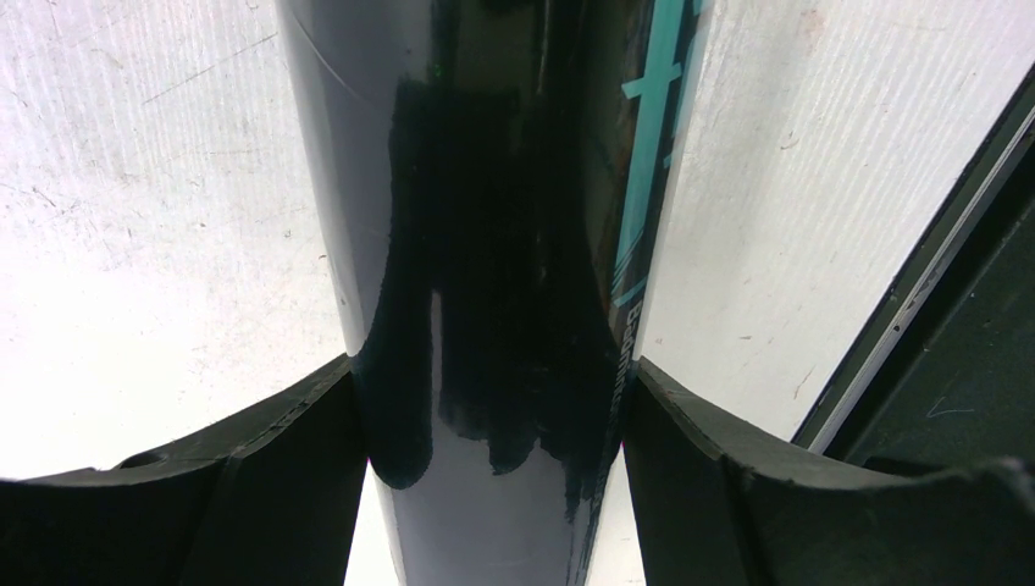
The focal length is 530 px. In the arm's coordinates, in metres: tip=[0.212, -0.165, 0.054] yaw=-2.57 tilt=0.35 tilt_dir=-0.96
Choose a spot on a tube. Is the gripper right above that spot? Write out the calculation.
Tube: at (490, 109)
Spot straight below the gripper: (496, 359)
Offset right in the image ~ 0.003 m
Offset up in the image ~ 0.075 m
Image right, in the arm's axes = (cos(yaw), sin(yaw)) = (cos(-2.57), sin(-2.57)) = (-0.841, -0.541)
Image up, in the arm's axes = (-sin(yaw), cos(yaw)) = (0.541, -0.841)
Move = offset right * image right + offset up * image up = 0.003 * (-0.841, -0.541) + 0.075 * (0.541, -0.841) = (0.038, -0.065) m
Goal = tip + move = (0.212, -0.165) + (0.038, -0.065) = (0.250, -0.230) m
Length of the move = sqrt(0.038**2 + (-0.065)**2) = 0.075 m
Lined up (within 0.02 m)? 0.075 >= 0.02, so no
